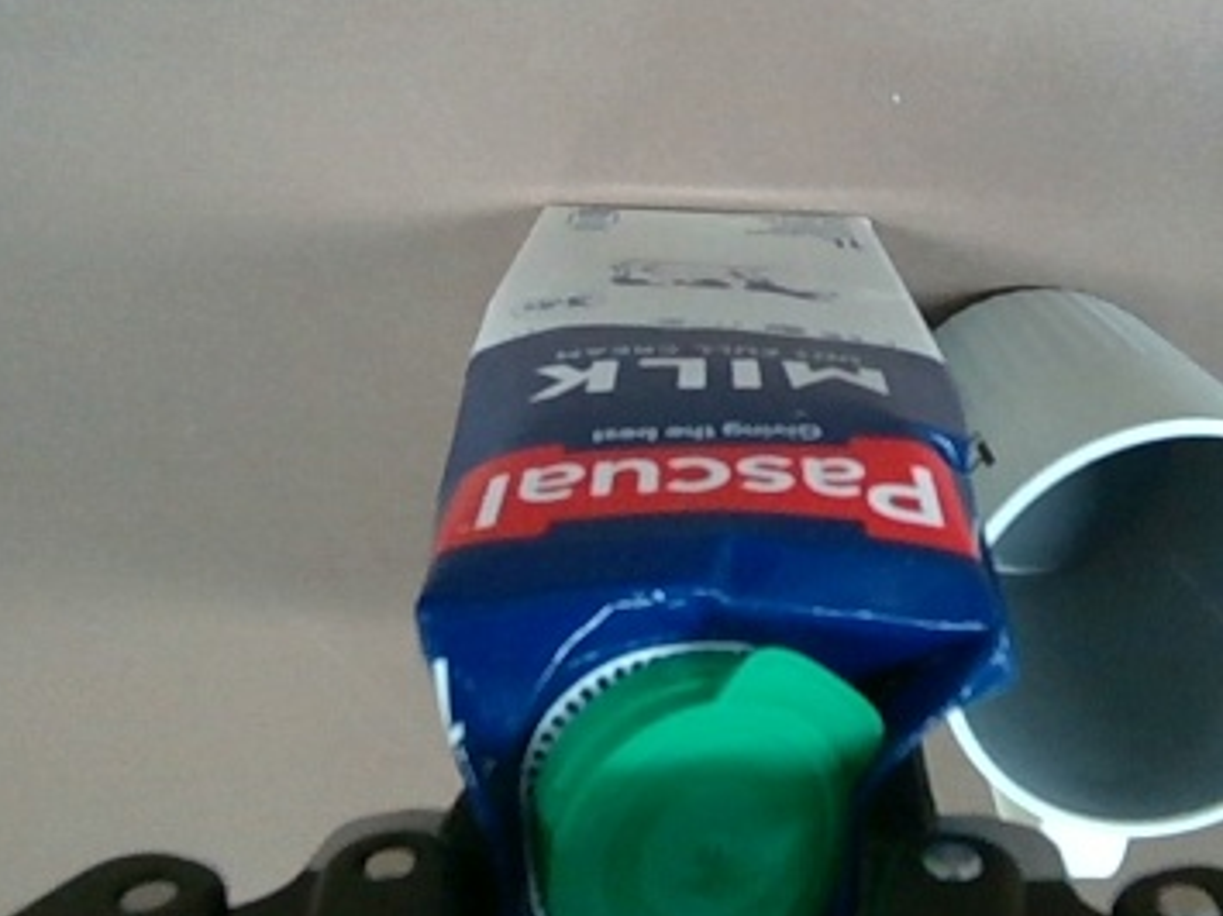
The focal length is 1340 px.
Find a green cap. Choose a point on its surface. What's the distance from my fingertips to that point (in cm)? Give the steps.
Where the fingertips would meet: at (712, 812), depth ≈ 16.4 cm
Green cap: at (690, 793), depth ≈ 11.8 cm
Forward = object depth - fingertip depth = 11.8 - 16.4 = -4.6 cm
Right of the fingertips ≈ 0.1 cm
Down from the fingertips ≈ -1.9 cm
Total distance = sqrt(forward^2 + right^2 + down^2) = sqrt((-4.6)^2 + 0.1^2 + (-1.9)^2) = 5.0 cm
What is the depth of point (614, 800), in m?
0.117
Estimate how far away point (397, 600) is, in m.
0.323
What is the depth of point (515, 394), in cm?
16.7
